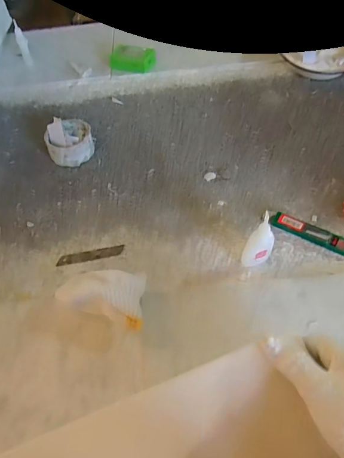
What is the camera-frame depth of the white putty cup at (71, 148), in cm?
65.2
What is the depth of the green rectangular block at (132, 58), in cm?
83.1
